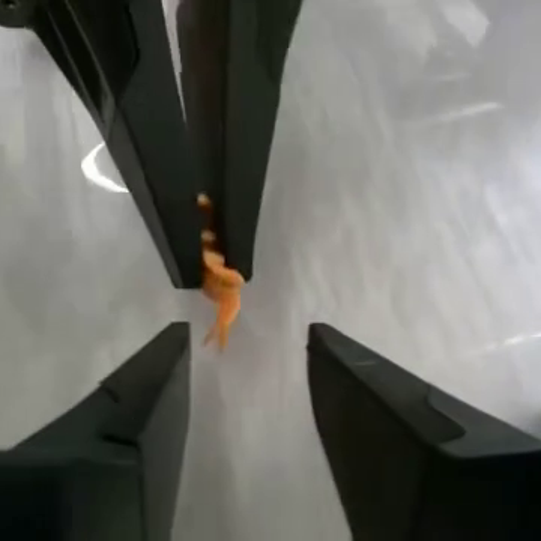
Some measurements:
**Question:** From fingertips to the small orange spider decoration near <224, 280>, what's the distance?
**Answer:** Approximately 2.5 cm.

